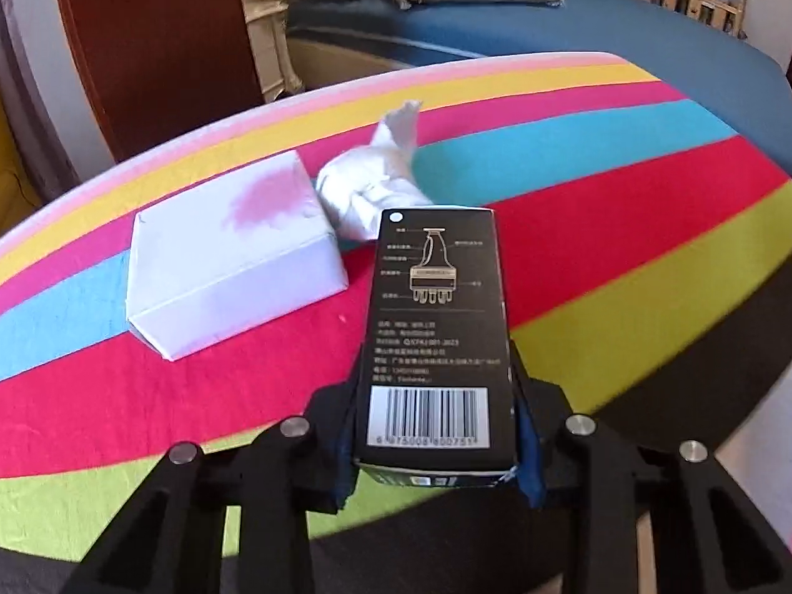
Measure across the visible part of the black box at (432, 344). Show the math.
Real size ≈ 3.7 cm
Endpoints: (365, 341), (510, 348)
Apparent size = √((510 - 365)² + (348 - 341)²) = 145 px
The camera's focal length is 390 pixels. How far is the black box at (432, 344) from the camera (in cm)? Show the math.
Depth = focal length × real size / apparent size = 390 × 3.7 / 145 = 10.0 cm
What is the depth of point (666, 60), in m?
0.771
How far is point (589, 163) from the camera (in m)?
0.220
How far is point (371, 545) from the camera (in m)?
0.095
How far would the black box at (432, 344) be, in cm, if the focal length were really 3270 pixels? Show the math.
Depth = focal length × real size / apparent size = 3270 × 3.7 / 145 = 83.4 cm
